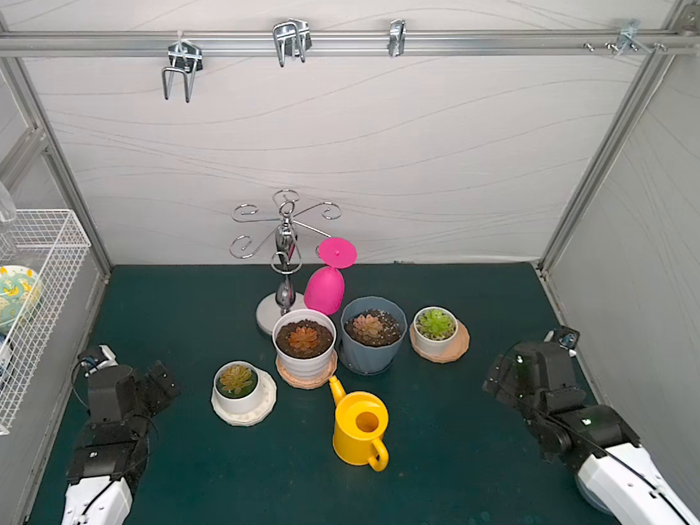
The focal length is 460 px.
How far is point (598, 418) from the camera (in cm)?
55.2
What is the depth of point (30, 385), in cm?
64.4
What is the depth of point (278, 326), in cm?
97.7
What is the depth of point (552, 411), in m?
0.592
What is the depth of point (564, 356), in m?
0.592
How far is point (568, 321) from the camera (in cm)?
117.6
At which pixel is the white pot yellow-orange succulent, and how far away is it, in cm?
(238, 385), 92.1 cm
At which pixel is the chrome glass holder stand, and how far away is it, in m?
(287, 259), 0.952 m
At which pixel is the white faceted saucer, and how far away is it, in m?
(268, 400), 0.981 m
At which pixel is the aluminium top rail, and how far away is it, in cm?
(32, 46), 80.3 cm
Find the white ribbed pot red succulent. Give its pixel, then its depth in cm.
(304, 338), 95.8 cm
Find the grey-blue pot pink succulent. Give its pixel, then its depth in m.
(371, 328), 0.980 m
